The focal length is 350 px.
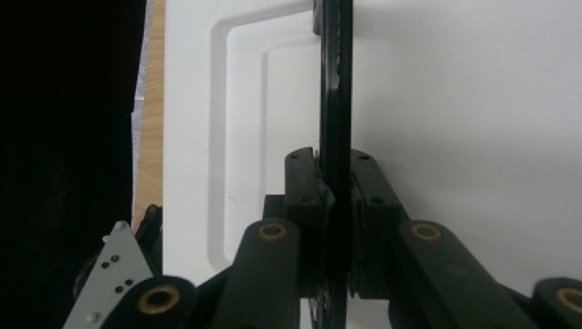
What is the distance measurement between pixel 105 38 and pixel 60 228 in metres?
0.595

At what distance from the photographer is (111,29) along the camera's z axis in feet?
3.456

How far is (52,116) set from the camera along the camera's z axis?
971 millimetres

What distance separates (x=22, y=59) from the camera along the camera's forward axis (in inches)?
34.64

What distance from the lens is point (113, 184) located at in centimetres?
118.0

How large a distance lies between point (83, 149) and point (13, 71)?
28.0 cm

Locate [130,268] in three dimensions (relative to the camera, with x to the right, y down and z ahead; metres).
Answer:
(-0.110, 0.071, 0.239)

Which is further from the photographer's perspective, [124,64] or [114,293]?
[124,64]

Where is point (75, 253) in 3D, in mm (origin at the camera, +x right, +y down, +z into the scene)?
(-689, 285, 1109)

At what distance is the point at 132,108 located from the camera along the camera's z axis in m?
1.189

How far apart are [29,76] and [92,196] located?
406mm

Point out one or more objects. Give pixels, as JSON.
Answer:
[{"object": "thin black handle", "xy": [336, 68]}]

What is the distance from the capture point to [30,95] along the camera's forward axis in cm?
91.5

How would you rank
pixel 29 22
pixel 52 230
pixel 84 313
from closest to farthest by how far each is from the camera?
1. pixel 84 313
2. pixel 29 22
3. pixel 52 230

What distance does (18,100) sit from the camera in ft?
2.930

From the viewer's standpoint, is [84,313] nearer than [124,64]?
Yes

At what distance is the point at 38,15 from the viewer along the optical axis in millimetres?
885

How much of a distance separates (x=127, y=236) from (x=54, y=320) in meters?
1.129
